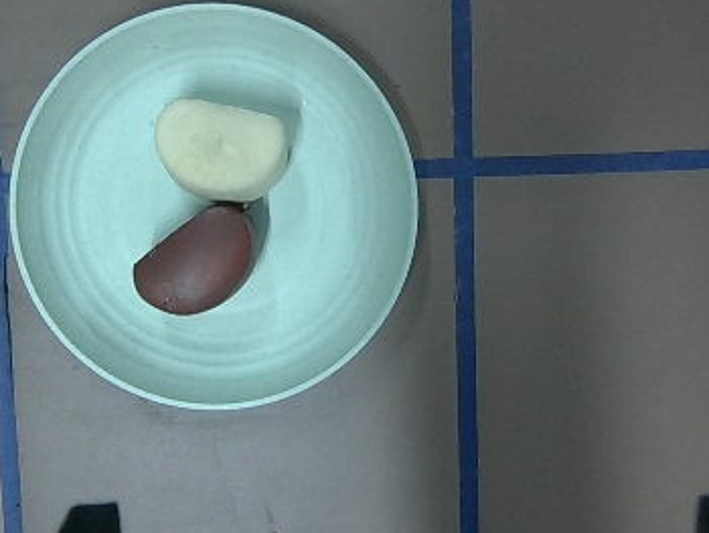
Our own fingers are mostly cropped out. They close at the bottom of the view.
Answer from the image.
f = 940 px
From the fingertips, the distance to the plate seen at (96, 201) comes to 0.351 m.
